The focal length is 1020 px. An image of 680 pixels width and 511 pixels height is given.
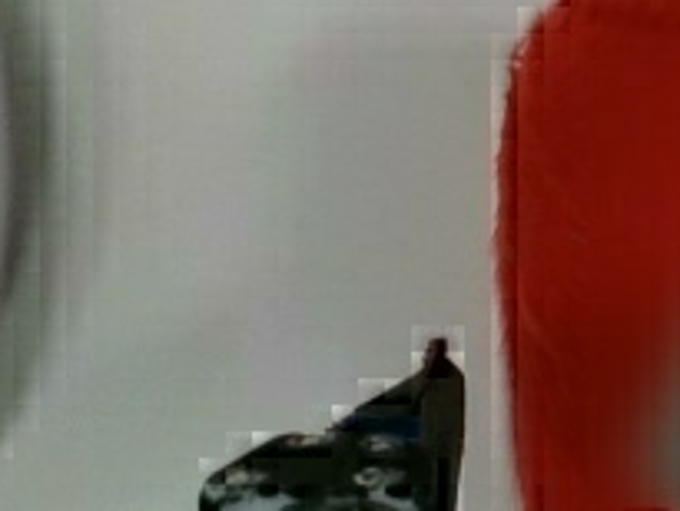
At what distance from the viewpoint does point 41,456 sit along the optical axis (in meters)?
0.20

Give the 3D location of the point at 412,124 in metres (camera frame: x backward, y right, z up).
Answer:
(-0.191, 0.013, 0.024)

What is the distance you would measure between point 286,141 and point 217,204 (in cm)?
1.8

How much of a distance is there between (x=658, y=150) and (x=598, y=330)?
31 mm

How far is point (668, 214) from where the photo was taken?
159 mm

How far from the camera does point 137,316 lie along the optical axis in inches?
7.89

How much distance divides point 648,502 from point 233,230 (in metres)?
0.09

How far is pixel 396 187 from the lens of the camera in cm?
19.1

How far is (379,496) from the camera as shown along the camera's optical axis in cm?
11.3

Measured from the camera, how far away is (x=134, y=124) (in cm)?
20.1

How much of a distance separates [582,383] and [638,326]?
0.044 ft

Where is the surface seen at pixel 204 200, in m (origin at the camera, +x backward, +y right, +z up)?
(-0.198, -0.025, 0.010)

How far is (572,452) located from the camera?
0.17m

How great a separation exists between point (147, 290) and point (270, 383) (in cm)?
2.9

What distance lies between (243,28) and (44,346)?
7.1 cm

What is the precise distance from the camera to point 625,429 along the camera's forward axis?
0.17m

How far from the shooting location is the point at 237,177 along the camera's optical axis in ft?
0.65

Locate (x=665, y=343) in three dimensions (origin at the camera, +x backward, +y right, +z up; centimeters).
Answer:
(-16.2, 5.3, -1.5)
